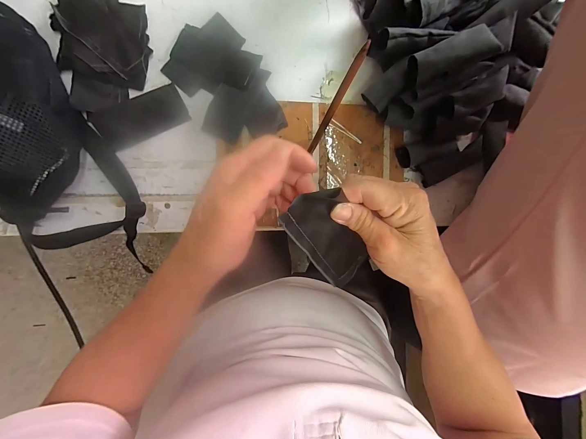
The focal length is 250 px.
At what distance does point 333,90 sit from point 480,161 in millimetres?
255

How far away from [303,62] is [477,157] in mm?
305

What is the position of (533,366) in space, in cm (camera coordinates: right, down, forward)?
(24.9, 15.3, 26.1)

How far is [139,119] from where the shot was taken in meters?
0.344

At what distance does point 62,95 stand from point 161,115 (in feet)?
0.366

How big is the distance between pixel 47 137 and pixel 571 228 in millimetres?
534

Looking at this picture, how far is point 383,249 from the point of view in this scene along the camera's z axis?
7.29 inches

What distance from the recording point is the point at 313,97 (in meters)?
0.372

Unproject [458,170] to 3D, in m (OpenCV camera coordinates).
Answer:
(0.262, -0.077, 0.397)

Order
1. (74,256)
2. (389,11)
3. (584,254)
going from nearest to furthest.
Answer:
(584,254)
(389,11)
(74,256)

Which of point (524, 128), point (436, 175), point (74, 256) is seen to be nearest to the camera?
point (524, 128)

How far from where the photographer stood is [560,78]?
221 millimetres

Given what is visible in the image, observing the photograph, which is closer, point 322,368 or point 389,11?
point 322,368

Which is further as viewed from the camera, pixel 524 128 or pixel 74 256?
pixel 74 256

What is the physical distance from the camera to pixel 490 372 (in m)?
0.228

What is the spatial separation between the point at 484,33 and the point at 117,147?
48.2cm

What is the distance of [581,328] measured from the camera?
0.716ft

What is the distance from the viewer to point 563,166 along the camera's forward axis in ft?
0.691

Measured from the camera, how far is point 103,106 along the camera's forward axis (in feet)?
1.096

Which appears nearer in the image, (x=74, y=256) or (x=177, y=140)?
(x=177, y=140)

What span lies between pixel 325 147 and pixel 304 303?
0.223m

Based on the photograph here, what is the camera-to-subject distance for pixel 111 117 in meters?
0.337

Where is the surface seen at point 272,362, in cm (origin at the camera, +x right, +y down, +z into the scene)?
(-2.0, 14.0, 24.6)
